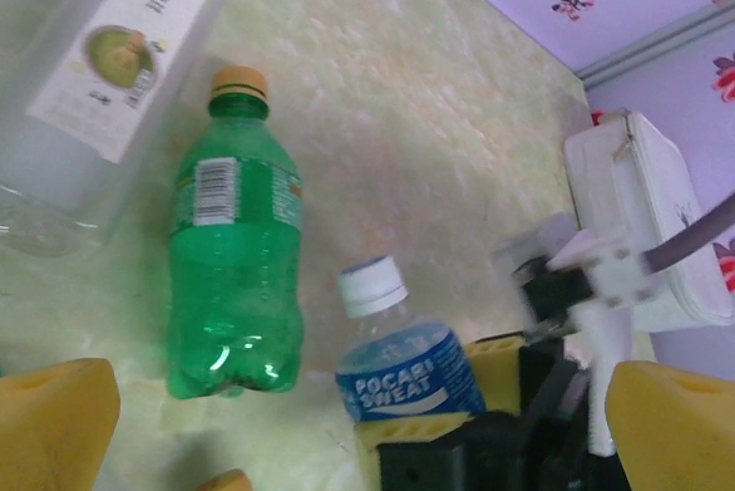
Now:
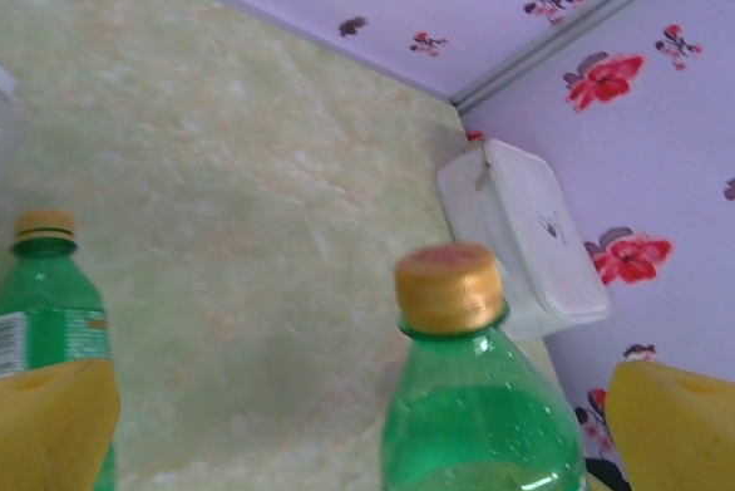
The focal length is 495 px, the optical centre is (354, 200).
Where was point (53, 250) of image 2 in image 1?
[247, 109]
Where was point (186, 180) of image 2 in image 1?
[348, 85]
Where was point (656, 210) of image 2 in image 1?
out of view
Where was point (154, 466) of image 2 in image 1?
[310, 362]
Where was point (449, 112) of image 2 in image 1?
[576, 84]
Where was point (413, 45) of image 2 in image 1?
[556, 4]
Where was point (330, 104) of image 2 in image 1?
[474, 47]
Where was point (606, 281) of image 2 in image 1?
[731, 287]
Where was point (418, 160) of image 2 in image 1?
[548, 124]
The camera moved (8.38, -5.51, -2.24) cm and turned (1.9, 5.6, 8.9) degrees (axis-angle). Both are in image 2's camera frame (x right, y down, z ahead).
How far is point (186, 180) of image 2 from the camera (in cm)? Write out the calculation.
Same point in image 1: (348, 85)
Lens distortion: small
With the camera's turn undone = (348, 85) rotated by (-1.9, -5.6, -8.9) degrees = (283, 107)
Disparity in x = 283 − 186 = 97 px
Pixels from centre = 283 − 354 = -71 px
Depth = (focal length × move right − pixels from centre × move ahead) / disparity = (495 × 8.38 − (-71) × (-2.24)) / 97 = (4148.1 − 159.04) / 97 = 3989.06 / 97 = 41.1 cm
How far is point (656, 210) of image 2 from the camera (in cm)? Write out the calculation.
Same point in image 1: out of view, so can't triangulate
Depth ≈ 69.3 cm
